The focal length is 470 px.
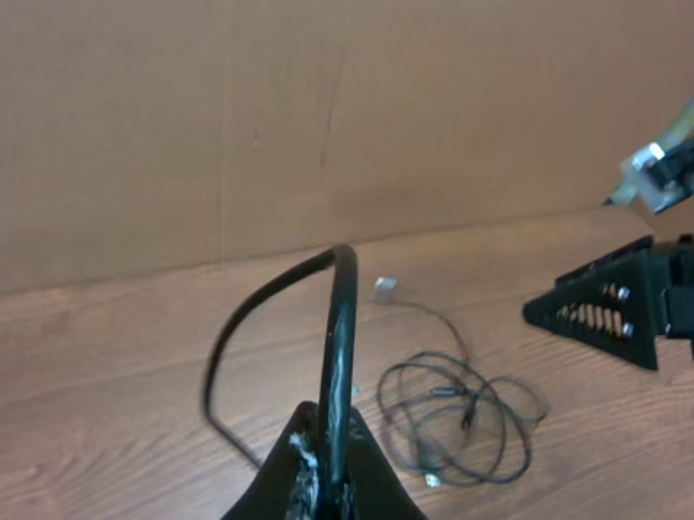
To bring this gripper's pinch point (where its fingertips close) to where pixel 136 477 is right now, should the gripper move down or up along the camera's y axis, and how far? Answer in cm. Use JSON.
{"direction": "down", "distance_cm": 21.4}

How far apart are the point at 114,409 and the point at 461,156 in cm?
62.1

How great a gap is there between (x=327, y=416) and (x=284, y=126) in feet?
1.860

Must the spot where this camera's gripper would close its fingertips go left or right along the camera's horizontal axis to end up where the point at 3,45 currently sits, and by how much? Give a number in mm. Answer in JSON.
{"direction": "left", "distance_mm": 320}

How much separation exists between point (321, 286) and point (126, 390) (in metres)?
0.317

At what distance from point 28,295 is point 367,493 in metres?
0.745

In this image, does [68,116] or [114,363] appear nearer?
[68,116]

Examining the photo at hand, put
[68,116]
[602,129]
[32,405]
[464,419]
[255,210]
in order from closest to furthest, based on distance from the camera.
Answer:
[68,116], [32,405], [464,419], [255,210], [602,129]

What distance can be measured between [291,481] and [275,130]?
586mm

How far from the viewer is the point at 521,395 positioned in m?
0.689

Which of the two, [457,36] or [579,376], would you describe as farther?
[579,376]

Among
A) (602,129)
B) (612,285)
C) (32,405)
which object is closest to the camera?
(612,285)

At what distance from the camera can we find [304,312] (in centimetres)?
71.6

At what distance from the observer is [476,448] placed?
623 mm

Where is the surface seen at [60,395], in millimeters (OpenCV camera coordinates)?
(-356, 168, 568)

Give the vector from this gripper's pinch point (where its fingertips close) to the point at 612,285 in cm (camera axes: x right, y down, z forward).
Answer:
(16.5, -1.9, 19.3)

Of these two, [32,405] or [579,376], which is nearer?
[32,405]

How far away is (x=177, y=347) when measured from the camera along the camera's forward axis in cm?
63.9

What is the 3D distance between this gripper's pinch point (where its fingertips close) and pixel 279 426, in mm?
535

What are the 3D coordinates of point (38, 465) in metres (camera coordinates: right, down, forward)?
(-0.347, 0.232, 0.513)

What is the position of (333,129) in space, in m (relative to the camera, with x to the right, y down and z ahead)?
(-0.019, -0.177, 0.637)

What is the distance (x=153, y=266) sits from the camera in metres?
0.706

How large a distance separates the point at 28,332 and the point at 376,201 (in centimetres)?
53.8

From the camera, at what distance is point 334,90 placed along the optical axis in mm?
593

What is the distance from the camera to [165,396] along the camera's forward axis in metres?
0.591

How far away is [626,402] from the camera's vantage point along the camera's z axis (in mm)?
713

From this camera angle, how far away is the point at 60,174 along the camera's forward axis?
21.38 inches
